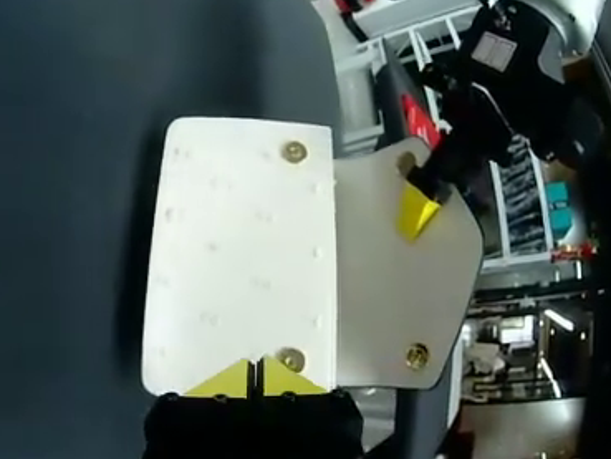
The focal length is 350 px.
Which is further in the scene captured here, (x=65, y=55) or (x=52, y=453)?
(x=65, y=55)

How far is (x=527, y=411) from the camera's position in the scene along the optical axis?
3229mm

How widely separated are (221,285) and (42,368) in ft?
0.440

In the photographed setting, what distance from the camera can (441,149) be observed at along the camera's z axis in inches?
8.76

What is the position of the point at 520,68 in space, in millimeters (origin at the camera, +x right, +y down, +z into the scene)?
(140, -99, 175)

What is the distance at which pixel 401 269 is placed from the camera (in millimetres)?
254

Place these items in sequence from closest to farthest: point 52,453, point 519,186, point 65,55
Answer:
1. point 52,453
2. point 65,55
3. point 519,186

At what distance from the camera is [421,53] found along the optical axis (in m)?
3.059

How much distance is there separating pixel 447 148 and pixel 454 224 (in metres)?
0.052

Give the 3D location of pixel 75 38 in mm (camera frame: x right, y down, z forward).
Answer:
(-176, -154, 204)

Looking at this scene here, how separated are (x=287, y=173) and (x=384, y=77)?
3.441ft

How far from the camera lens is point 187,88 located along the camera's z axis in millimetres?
308

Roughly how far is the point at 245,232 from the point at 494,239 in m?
3.434

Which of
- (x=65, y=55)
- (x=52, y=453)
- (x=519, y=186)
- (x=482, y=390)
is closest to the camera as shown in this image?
(x=52, y=453)

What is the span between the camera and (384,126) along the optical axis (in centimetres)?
112.2

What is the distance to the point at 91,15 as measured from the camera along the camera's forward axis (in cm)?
21.6

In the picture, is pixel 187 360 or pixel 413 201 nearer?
pixel 187 360

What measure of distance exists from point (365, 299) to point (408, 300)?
0.036 meters

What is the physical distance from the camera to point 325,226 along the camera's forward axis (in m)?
0.243

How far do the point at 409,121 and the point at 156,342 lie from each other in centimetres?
111.2

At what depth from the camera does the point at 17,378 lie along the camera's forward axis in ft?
0.481

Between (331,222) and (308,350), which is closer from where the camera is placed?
(308,350)

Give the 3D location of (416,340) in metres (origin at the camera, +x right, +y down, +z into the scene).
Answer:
(0.081, 0.078, 0.233)
